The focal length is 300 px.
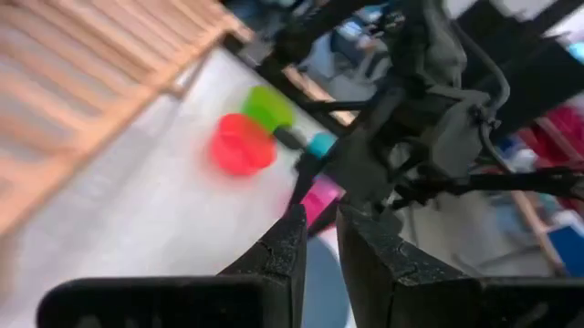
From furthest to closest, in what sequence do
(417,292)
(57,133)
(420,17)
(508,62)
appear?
(508,62) > (420,17) > (57,133) > (417,292)

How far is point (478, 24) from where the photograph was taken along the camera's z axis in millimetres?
3478

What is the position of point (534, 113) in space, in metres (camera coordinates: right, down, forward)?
(1.948, -0.439, 2.378)

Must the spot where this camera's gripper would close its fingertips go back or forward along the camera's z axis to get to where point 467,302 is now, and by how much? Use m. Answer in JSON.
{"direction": "back", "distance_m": 0.072}

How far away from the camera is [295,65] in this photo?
2.476 feet

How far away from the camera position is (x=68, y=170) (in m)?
0.20

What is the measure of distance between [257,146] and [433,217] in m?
3.15

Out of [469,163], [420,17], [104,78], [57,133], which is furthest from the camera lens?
[420,17]

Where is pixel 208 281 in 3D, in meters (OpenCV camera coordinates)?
(-0.010, 0.014, 0.035)

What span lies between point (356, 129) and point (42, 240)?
14.23 inches

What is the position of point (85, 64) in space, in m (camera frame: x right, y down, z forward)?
(-0.178, -0.088, 0.248)

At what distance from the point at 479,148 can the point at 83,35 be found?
0.38m

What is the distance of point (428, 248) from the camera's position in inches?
109.58

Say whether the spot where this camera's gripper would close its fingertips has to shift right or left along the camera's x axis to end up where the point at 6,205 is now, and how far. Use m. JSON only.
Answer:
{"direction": "left", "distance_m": 0.173}

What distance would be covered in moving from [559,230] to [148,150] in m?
3.08

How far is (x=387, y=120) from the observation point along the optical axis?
320mm

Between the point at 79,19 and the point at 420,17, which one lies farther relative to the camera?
the point at 420,17

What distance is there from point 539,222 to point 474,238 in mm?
1187

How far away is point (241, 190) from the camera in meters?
0.52

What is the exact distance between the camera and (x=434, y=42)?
0.31 m

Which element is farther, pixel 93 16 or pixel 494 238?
pixel 494 238

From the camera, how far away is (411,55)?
0.32m

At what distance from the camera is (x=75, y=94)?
22.8cm

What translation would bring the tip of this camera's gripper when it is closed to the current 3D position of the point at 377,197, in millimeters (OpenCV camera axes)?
(78, 13, 205)

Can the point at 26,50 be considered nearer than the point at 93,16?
Yes

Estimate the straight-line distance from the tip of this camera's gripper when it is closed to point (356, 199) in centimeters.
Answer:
23.2

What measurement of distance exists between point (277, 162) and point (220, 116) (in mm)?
151
